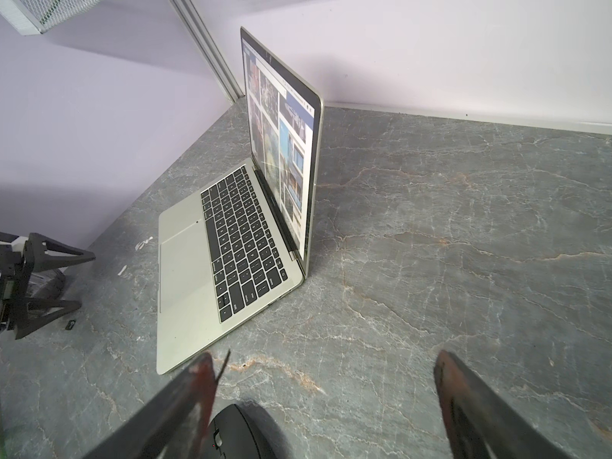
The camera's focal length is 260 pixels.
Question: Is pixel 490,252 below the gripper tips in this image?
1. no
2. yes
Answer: 1.

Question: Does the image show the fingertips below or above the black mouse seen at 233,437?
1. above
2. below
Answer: 1.

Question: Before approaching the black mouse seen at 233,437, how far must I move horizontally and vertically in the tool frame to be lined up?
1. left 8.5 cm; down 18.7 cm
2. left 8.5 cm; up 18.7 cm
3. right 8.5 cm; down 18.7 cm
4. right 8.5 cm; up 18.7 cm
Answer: 1.

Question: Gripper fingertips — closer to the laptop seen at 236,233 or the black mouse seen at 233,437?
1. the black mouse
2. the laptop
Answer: 1.

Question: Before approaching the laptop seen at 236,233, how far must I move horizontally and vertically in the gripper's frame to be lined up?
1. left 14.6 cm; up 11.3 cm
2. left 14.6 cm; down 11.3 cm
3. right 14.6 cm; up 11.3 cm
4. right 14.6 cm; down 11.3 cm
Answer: 2.

